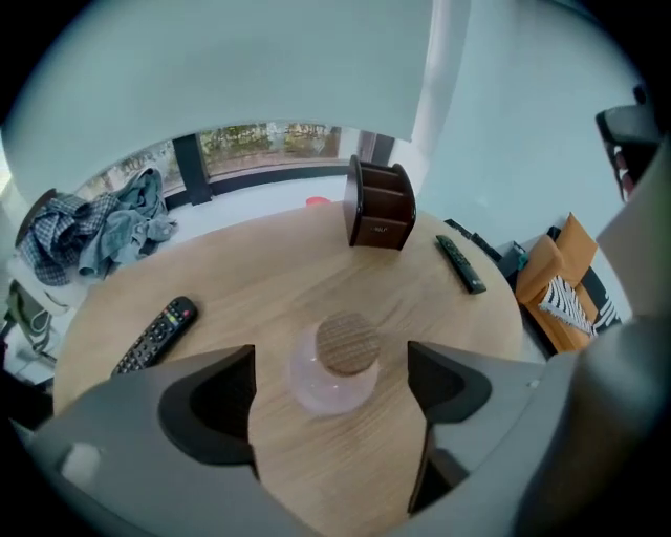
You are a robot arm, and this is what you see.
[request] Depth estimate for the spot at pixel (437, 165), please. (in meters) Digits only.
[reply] 0.598
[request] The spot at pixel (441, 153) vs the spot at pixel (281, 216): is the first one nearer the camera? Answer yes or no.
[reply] No
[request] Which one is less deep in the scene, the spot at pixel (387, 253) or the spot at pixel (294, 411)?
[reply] spot at pixel (294, 411)
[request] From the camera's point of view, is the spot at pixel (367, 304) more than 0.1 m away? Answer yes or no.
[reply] Yes
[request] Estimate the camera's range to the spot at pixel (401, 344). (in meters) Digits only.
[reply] 0.174
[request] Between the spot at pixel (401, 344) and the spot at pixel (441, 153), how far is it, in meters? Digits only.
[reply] 0.835
